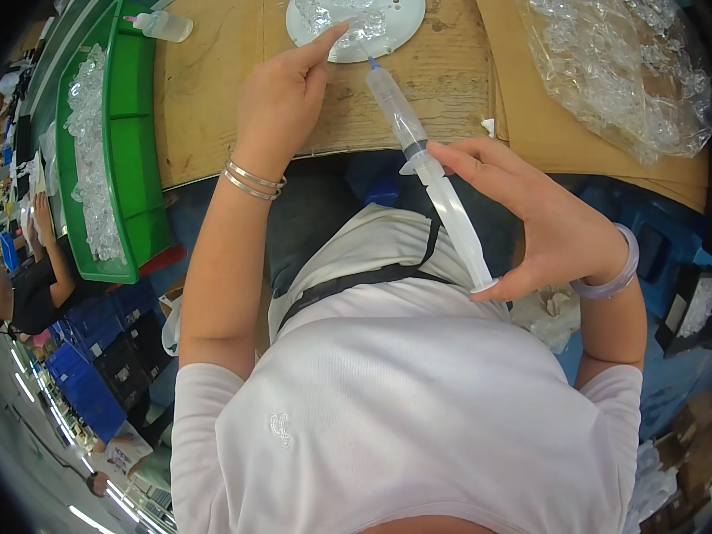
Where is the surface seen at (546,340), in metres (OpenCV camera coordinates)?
(0.600, 0.234, 0.695)

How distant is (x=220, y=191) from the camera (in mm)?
195

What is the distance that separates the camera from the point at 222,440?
13.4 cm

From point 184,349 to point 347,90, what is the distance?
0.955ft

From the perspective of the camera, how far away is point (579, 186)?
697 millimetres

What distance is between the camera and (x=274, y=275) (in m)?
0.484

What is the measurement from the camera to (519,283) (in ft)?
0.502

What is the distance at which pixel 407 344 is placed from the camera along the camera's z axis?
16.9 cm

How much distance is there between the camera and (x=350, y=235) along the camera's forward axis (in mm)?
333

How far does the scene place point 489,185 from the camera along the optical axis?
0.470 feet

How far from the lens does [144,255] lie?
270 mm

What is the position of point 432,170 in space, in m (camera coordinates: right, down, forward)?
(0.051, -0.066, 0.173)

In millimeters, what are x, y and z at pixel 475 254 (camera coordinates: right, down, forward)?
(78, -8, 168)
